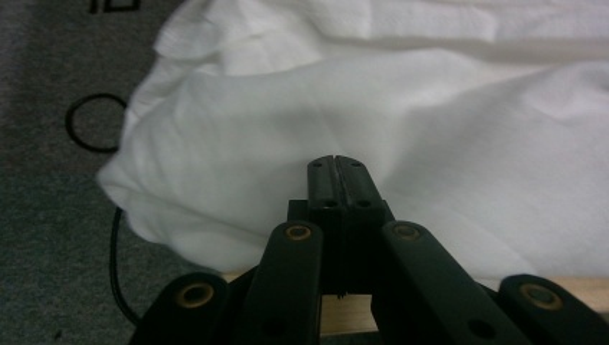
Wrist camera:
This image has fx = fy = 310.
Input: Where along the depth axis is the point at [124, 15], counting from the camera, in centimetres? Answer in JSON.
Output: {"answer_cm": 87.7}
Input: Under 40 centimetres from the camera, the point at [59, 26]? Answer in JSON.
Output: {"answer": false}
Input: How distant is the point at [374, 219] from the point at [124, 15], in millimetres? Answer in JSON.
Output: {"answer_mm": 1059}
